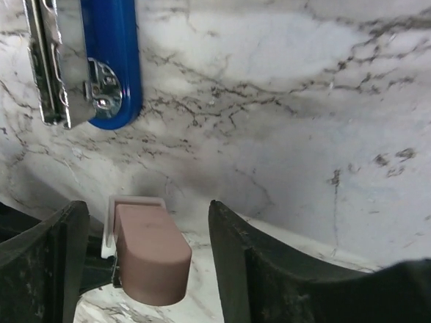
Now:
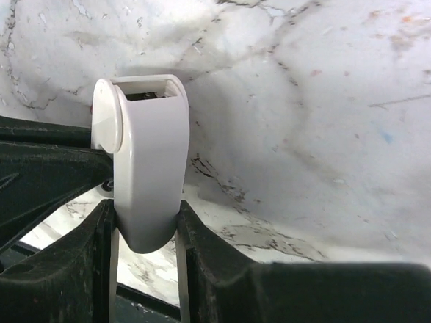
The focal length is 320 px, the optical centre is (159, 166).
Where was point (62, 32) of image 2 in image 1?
[59, 182]
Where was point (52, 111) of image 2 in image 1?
[38, 212]
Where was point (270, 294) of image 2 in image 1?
on the gripper
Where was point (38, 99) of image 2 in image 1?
[28, 202]
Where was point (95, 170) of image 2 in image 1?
moved
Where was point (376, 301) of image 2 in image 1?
on the gripper
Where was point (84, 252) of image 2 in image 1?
on the gripper
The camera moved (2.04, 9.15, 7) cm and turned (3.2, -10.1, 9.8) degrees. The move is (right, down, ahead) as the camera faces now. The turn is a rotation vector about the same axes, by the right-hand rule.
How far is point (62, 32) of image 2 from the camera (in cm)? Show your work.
In image 1: (59, 182)
Lens distortion: small
Corrected for the turn = (59, 182) rotated by (-3.2, 10.1, -9.8) degrees = (123, 211)
Parallax in y = 211 - 32 = 179 px
Pixels from centre = 211 - 166 = 45 px
Depth = (focal length * move down - pixels from centre * move ahead) / parallax = (320 * 9.15 - 45 * 7) / 179 = (2928 - 315) / 179 = 2613 / 179 = 14.6 cm
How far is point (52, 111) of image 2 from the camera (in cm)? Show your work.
In image 1: (38, 212)
Lens distortion: small
Corrected for the turn = (38, 212) rotated by (-3.2, 10.1, -9.8) degrees = (108, 242)
Parallax in y = 242 - 111 = 131 px
Pixels from centre = 242 - 166 = 76 px
Depth = (focal length * move down - pixels from centre * move ahead) / parallax = (320 * 9.15 - 76 * 7) / 131 = (2928 - 532) / 131 = 2396 / 131 = 18.3 cm
